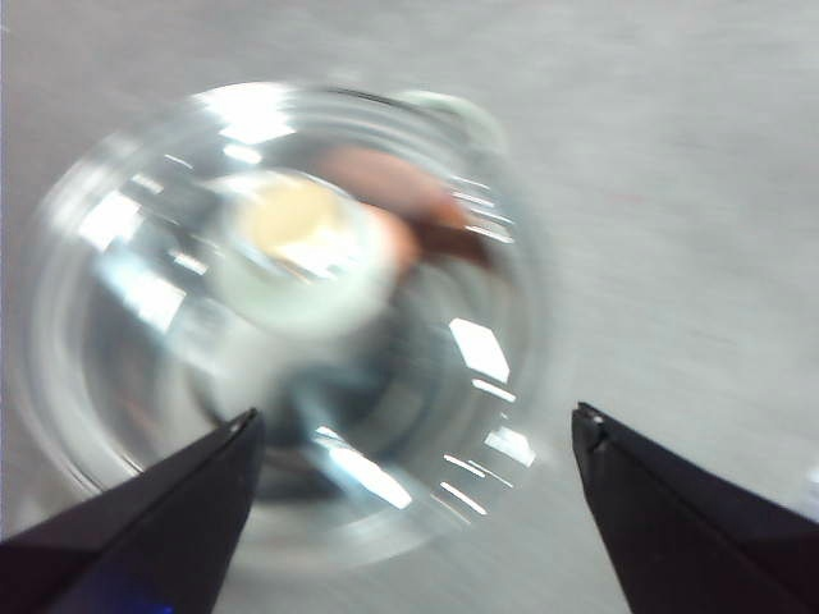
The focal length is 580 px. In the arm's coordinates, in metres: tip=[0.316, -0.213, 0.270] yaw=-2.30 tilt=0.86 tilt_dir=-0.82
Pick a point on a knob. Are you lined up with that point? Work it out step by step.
Knob: at (300, 250)
Spot straight below the gripper: (378, 550)
Error right in the picture ≈ -0.040 m
Error up in the picture ≈ 0.087 m
Picture right, in the arm's axes = (cos(yaw), sin(yaw)) = (cos(-2.30), sin(-2.30)) = (-0.666, -0.746)
Picture up, in the arm's axes = (-sin(yaw), cos(yaw)) = (0.746, -0.666)
Move = error right × picture right + error up × picture up = -0.040 × (-0.666, -0.746) + 0.087 × (0.746, -0.666) = (0.092, -0.028) m
Goal = tip + move = (0.316, -0.213) + (0.092, -0.028) = (0.408, -0.241) m
Distance to move = √(0.092² + (-0.028)²) = 0.096 m
Lined up (within 0.02 m)? 0.096 ≥ 0.02, so no
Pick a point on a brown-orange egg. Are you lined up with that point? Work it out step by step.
Brown-orange egg: at (410, 204)
Spot straight below the gripper: (378, 550)
Error right in the picture ≈ 0.010 m
Error up in the picture ≈ 0.179 m
Picture right, in the arm's axes = (cos(yaw), sin(yaw)) = (cos(-2.30), sin(-2.30)) = (-0.666, -0.746)
Picture up, in the arm's axes = (-sin(yaw), cos(yaw)) = (0.746, -0.666)
Move = error right × picture right + error up × picture up = 0.010 × (-0.666, -0.746) + 0.179 × (0.746, -0.666) = (0.127, -0.127) m
Goal = tip + move = (0.316, -0.213) + (0.127, -0.127) = (0.443, -0.340) m
Distance to move = √(0.127² + (-0.127)²) = 0.180 m
Lined up (within 0.02 m)? 0.180 ≥ 0.02, so no
